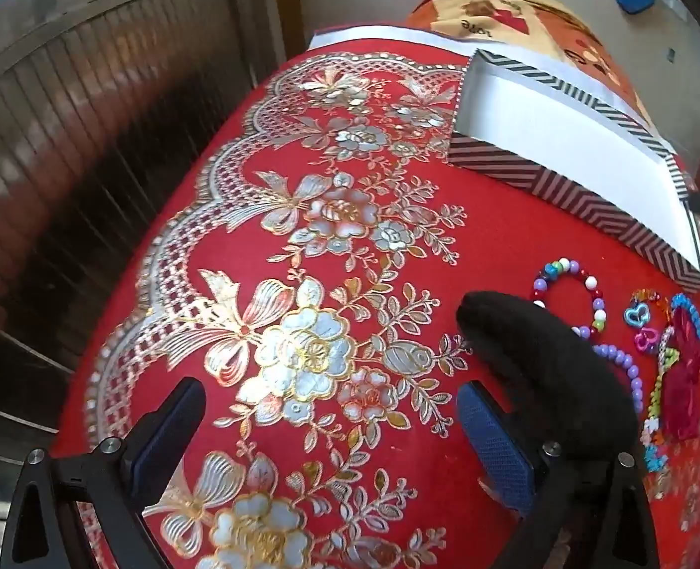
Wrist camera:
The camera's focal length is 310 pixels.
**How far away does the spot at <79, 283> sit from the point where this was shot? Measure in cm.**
It's roughly 23.9 cm from the lens.

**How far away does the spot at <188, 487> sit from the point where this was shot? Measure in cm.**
It's roughly 11.7 cm from the lens.

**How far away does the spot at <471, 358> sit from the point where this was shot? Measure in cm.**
It's roughly 15.5 cm from the lens.

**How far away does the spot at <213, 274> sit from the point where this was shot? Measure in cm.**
It's roughly 18.6 cm from the lens.

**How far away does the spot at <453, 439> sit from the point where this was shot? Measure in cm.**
It's roughly 13.3 cm from the lens.

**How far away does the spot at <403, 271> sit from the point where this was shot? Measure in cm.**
It's roughly 18.5 cm from the lens.

